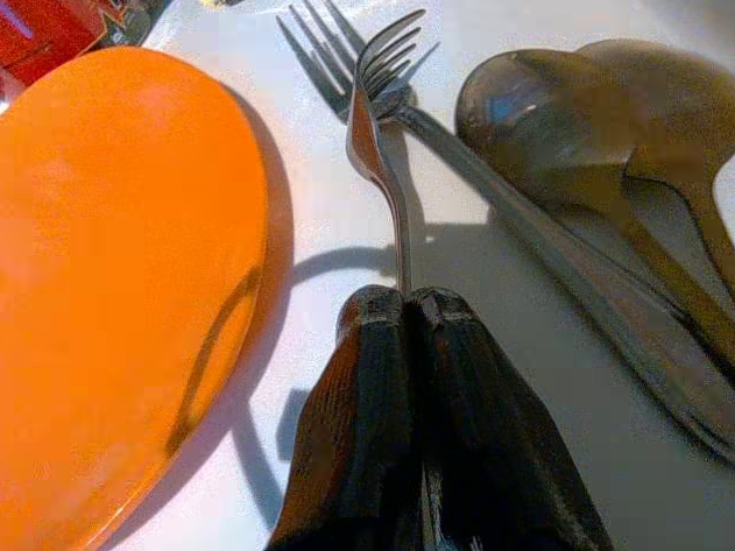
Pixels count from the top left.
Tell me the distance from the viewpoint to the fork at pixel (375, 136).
It's roughly 14.3cm from the lens.

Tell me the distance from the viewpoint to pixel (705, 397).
It's roughly 8.8cm from the lens.

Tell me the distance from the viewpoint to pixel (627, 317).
It's roughly 9.7cm from the lens.

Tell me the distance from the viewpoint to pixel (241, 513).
It's roughly 11.8cm from the lens.

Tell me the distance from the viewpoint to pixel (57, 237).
It's roughly 18.4cm from the lens.

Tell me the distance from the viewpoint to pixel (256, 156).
It's roughly 15.6cm from the lens.

